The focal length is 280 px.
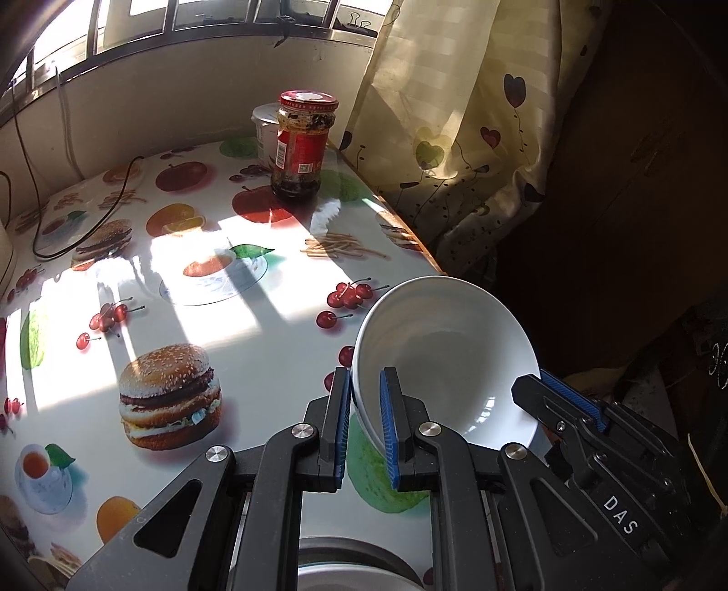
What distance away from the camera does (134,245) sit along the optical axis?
9.09 inches

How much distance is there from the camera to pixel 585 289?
2.205 ft

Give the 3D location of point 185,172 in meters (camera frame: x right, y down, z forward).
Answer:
(-0.260, -0.196, 0.320)

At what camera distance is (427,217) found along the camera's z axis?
48.4cm

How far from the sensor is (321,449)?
0.073 meters

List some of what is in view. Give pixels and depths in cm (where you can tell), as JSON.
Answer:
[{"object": "white bowl", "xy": [451, 355], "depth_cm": 16.1}, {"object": "curtain", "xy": [455, 127], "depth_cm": 35.9}, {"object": "red-lidded sauce jar", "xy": [303, 146], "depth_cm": 26.8}, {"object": "table", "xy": [273, 337], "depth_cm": 22.5}, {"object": "black cable", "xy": [91, 227]}, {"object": "white tub", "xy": [266, 132], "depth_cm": 30.2}]

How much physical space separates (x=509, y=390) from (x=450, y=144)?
15.50 inches

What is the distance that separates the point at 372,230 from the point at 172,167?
0.329 metres

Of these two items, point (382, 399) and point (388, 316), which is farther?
point (388, 316)

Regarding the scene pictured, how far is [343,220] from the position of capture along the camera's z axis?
0.332 m

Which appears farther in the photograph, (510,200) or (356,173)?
(510,200)

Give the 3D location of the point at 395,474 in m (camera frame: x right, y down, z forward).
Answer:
(0.009, 0.046, 0.065)

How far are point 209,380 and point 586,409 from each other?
0.830 feet

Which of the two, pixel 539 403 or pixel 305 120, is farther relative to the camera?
pixel 305 120

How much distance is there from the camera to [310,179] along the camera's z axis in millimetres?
313

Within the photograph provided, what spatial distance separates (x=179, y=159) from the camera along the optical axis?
33.6 cm

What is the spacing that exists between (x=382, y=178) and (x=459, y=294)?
1.274 feet

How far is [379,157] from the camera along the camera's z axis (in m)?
0.446
